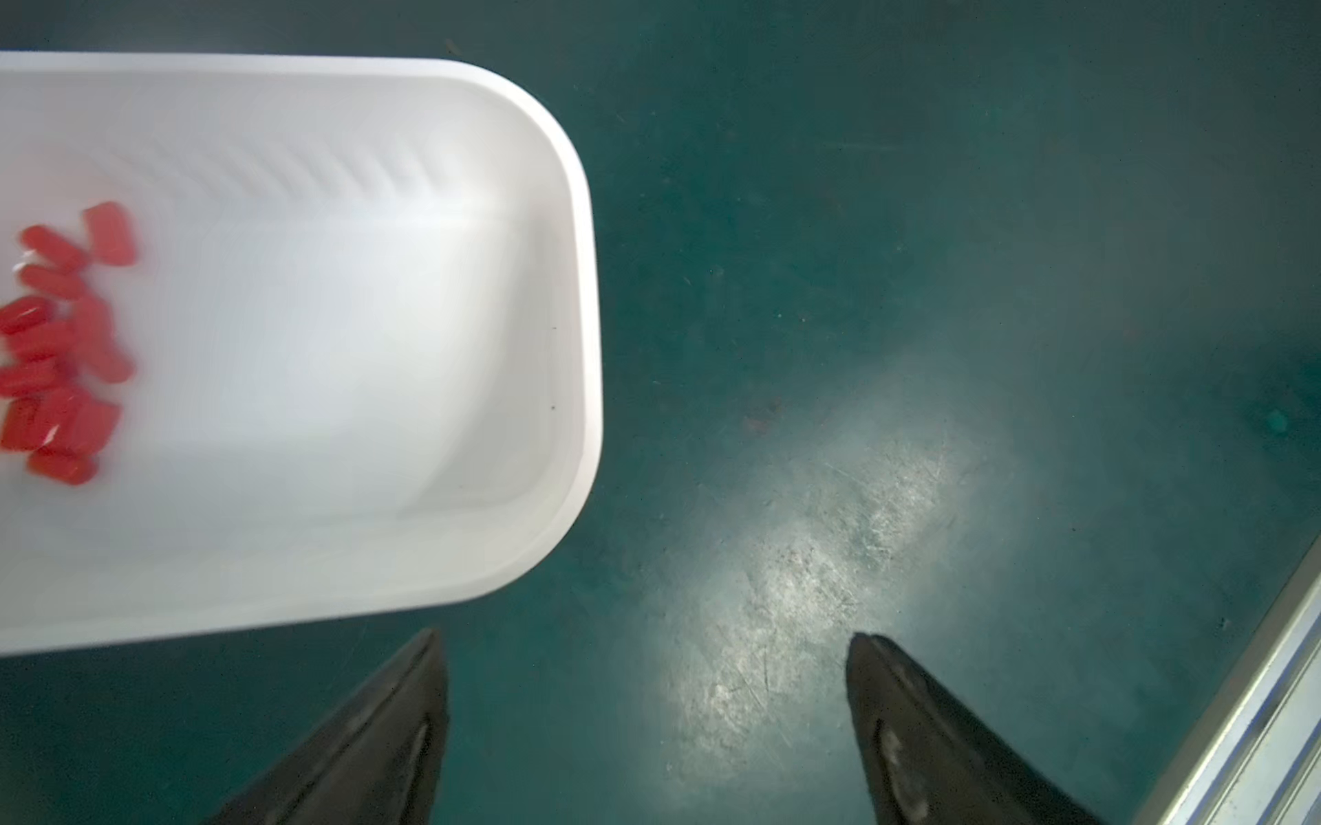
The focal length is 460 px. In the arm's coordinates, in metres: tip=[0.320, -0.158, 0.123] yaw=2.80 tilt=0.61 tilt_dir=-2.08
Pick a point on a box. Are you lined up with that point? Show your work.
Box: pixel (321, 320)
Spot straight below the gripper: (627, 560)
Offset right in the image ≈ -0.130 m
Offset up in the image ≈ 0.097 m
Image right, in the arm's axes = (cos(yaw), sin(yaw)) = (cos(2.80), sin(2.80)) = (-0.942, 0.335)
Image up, in the arm's axes = (-sin(yaw), cos(yaw)) = (-0.335, -0.942)
Move = offset right × image right + offset up × image up = -0.130 × (-0.942, 0.335) + 0.097 × (-0.335, -0.942) = (0.090, -0.135) m
Target = tip + move = (0.320, -0.158) + (0.090, -0.135) = (0.410, -0.293) m
Length of the move = √(0.090² + (-0.135)²) = 0.162 m
Lined up (within 0.02 m)? 0.162 ≥ 0.02, so no
